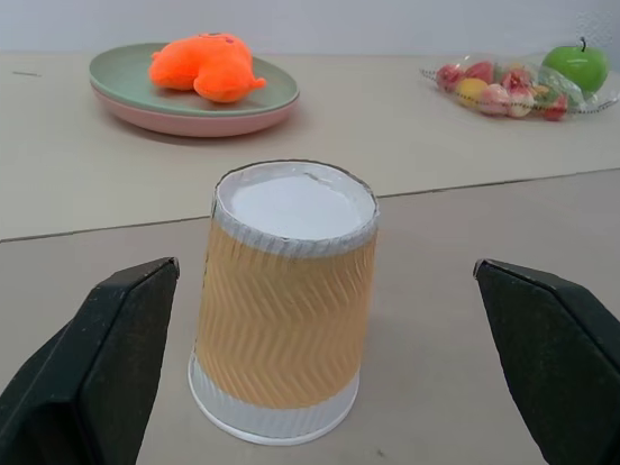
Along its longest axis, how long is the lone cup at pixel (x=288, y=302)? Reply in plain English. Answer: Measured end to end, the lone cup at pixel (x=288, y=302) is approximately 104 millimeters.
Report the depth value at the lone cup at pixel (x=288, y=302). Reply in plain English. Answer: The distance between the lens and the lone cup at pixel (x=288, y=302) is 142 millimeters.
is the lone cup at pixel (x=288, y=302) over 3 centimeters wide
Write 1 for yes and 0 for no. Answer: 1
